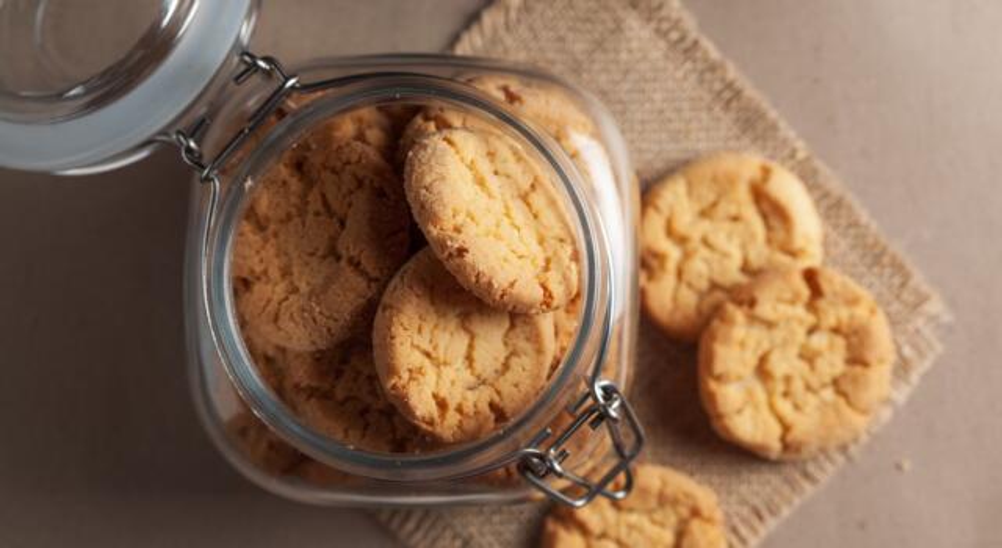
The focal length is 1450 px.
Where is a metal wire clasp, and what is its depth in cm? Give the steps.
Position in the image: (241, 135)
Endpoints: (188, 165), (281, 64)
Span in pixels = √((281 - 188)² + (165 - 64)²) = 137 px
Physical span ≈ 3.5 cm
Depth = focal length · physical span / span in pixels = 1450 · 3.5 / 137 = 37.0 cm
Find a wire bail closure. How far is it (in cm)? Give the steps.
Position in the image: (537, 451)
Endpoints: (199, 118), (631, 484)
Span in pixels = √((631 - 199)² + (484 - 118)²) = 566 px
Physical span ≈ 14.7 cm
Depth = focal length · physical span / span in pixels = 1450 · 14.7 / 566 = 37.7 cm
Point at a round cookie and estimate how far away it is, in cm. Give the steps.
Position in the image: (318, 246)
Endpoints: (271, 343), (368, 146)
Span in pixels = √((368 - 271)² + (343 - 146)²) = 220 px
Physical span ≈ 5.6 cm
Depth = focal length · physical span / span in pixels = 1450 · 5.6 / 220 = 36.9 cm
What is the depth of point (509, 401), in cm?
37.0
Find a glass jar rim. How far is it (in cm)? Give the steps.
Position in the image: (387, 461)
Endpoints: (309, 85), (481, 470)
Span in pixels = √((481 - 309)² + (470 - 85)²) = 422 px
Physical span ≈ 10.5 cm
Depth = focal length · physical span / span in pixels = 1450 · 10.5 / 422 = 36.1 cm
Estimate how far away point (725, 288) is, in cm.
47.1
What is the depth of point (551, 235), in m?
0.367
